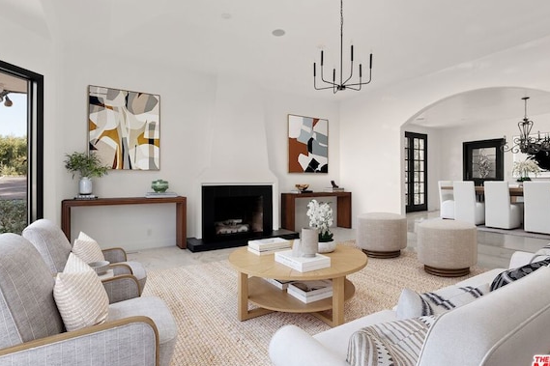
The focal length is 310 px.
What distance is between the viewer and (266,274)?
6.98ft

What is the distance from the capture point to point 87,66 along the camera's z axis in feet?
13.8

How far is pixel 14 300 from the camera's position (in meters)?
1.12

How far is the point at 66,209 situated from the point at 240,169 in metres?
2.48

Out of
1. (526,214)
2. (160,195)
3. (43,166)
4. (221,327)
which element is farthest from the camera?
(526,214)

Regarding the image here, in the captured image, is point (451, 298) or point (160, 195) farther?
point (160, 195)

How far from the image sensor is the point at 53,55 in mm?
3533

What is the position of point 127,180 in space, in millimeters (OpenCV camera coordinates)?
(-2160, -42, 4508)

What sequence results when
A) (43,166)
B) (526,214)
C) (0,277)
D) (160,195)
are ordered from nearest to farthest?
(0,277) → (43,166) → (160,195) → (526,214)

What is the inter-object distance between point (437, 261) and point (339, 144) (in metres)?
3.86

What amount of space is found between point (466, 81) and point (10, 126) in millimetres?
5810

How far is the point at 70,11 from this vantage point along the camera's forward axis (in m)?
3.10

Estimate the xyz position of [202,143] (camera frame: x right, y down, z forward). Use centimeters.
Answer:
(-119, -65, 511)

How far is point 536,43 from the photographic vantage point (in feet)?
13.1

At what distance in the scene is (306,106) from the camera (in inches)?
251

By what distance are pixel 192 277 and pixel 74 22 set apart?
3.06 metres

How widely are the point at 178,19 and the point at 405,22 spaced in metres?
2.50

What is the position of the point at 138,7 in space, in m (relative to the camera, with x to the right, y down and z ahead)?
(-1.38, -1.78, 3.13)

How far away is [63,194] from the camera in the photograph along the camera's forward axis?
3995 millimetres

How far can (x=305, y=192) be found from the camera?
19.5 ft

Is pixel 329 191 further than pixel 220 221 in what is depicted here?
Yes

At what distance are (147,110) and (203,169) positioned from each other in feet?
3.96

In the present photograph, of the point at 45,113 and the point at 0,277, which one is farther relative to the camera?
the point at 45,113
